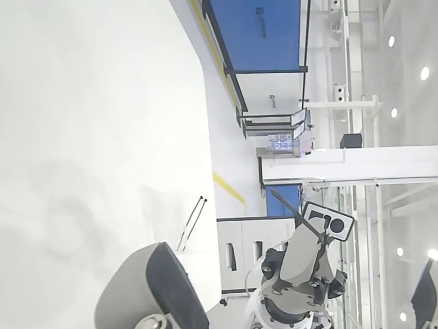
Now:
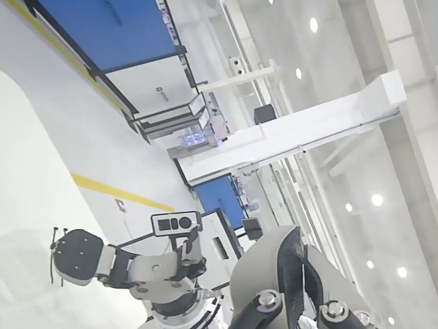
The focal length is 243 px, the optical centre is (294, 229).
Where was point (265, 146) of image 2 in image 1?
[341, 169]
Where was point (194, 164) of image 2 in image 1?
[274, 166]
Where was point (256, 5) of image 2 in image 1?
[376, 45]
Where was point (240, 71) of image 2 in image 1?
[341, 99]
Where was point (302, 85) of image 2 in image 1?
[394, 124]
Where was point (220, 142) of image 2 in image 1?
[303, 154]
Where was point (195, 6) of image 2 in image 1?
[322, 36]
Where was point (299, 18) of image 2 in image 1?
[412, 65]
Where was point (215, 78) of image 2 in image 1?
[316, 99]
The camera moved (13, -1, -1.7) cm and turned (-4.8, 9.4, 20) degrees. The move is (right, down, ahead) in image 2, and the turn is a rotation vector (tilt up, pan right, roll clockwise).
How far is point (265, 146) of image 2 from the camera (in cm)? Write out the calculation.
Match in image 1: (341, 169)
Lens distortion: small
Corrected for the turn = (341, 169) rotated by (4.8, -9.4, -20) degrees = (275, 142)
Disparity in x = 275 − 265 = 10 px
Pixels from centre = 275 − 294 = -19 px
Depth = (focal length × move right − pixels from centre × move ahead) ÷ disparity = (243 × 13 − (-19) × (-1.7)) ÷ 10 = (3159 − 32.3) ÷ 10 = 3126.7 ÷ 10 = 312.7 cm
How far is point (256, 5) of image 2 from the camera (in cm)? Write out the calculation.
Match in image 1: (376, 45)
Lens distortion: small
Corrected for the turn = (376, 45) rotated by (4.8, -9.4, -20) degrees = (265, 4)
Disparity in x = 265 − 256 = 9 px, too small to triangulate
Depth by eye ≈ 404.8 cm
